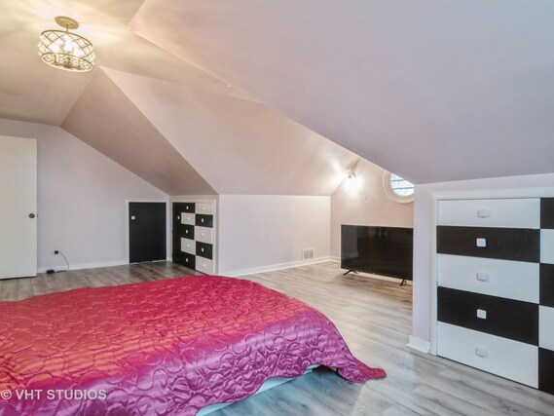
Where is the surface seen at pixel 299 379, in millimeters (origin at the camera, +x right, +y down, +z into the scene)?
(153, 1171, 2188)

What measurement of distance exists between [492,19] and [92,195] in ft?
21.0

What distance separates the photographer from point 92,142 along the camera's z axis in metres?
5.70

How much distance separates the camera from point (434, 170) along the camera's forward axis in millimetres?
2423

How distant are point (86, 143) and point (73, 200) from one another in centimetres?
105

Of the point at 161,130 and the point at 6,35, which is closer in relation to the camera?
the point at 6,35

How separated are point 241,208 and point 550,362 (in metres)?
4.22

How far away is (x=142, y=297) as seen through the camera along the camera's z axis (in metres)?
2.36

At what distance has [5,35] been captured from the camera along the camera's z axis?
255 cm

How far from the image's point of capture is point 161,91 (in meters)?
3.64

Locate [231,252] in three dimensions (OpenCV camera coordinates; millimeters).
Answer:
(-749, 735, 5256)

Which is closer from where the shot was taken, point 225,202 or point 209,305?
point 209,305

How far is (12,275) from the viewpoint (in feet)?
16.3

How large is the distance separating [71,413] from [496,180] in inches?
108

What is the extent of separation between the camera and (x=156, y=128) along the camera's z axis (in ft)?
13.0

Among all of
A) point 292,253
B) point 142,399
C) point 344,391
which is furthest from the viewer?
point 292,253

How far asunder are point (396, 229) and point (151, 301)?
3.71 metres

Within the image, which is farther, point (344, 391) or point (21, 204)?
point (21, 204)

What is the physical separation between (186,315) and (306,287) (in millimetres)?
2829

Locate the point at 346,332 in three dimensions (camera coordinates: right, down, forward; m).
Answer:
(0.65, 1.16, 2.99)

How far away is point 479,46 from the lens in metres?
1.26

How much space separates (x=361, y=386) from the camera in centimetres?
211

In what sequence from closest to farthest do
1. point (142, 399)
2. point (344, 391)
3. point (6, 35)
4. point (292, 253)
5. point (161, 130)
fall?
point (142, 399), point (344, 391), point (6, 35), point (161, 130), point (292, 253)
